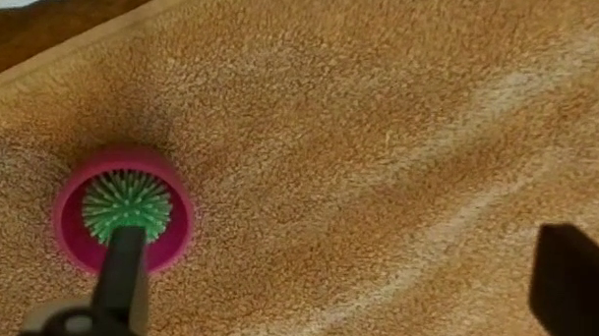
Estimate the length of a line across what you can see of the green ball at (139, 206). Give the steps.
Real size ≈ 3.8 cm
Opposite edges: (82, 210), (171, 205)
Apparent size = √((171 − 82)² + (210 − 205)²) = 89 px
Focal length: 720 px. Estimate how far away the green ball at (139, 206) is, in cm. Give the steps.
Distance = focal length × real size ÷ apparent size = 720 × 3.8 ÷ 89 = 30.7 cm
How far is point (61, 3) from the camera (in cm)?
29.9
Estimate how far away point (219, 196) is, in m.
0.340
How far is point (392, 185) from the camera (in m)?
0.346
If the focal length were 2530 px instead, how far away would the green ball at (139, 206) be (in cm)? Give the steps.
Distance = focal length × real size ÷ apparent size = 2530 × 3.8 ÷ 89 = 108.0 cm
